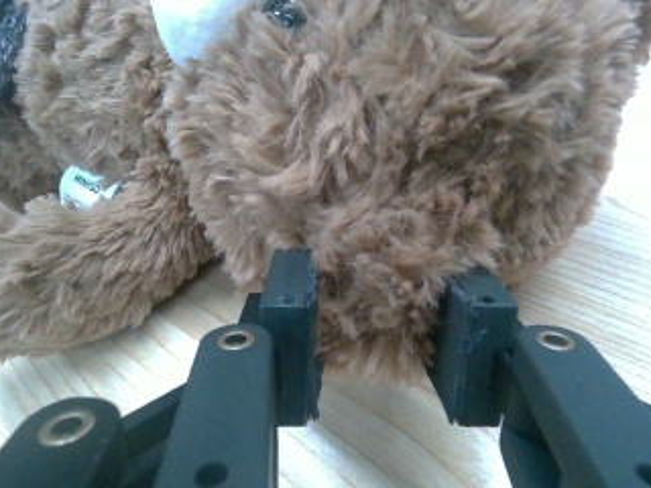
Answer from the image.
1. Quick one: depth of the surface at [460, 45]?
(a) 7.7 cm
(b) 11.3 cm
a
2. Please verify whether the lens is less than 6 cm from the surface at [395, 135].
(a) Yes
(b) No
b
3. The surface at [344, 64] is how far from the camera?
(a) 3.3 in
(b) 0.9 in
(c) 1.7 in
a
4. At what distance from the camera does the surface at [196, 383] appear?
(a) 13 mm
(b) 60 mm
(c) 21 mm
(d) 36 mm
b
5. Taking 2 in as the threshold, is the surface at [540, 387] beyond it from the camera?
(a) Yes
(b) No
a
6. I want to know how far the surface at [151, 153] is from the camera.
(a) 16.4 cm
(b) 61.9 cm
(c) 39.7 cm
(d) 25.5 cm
a
